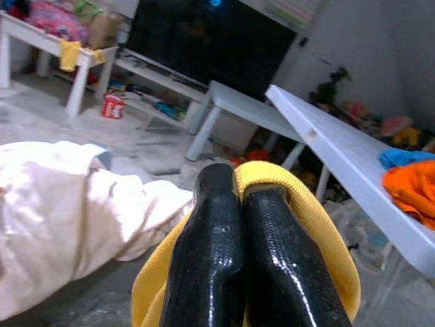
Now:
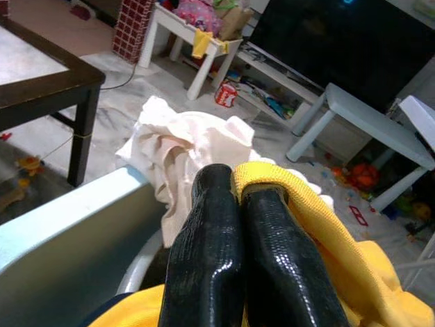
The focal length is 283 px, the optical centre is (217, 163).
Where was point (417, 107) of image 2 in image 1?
[280, 94]
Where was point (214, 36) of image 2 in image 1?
[83, 45]
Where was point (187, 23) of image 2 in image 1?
[46, 33]
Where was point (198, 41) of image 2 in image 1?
[65, 52]
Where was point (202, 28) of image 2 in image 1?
[66, 37]
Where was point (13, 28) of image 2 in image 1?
out of view
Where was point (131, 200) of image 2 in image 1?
out of view
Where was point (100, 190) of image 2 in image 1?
out of view
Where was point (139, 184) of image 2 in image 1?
out of view
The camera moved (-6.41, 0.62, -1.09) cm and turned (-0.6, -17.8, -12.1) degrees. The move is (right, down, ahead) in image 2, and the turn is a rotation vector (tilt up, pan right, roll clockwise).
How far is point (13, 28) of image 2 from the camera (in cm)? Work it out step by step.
In image 1: out of view, so can't triangulate
Depth by eye ≈ 76.0 cm
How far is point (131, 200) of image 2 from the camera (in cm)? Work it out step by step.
In image 1: out of view, so can't triangulate
Depth by eye ≈ 26.2 cm
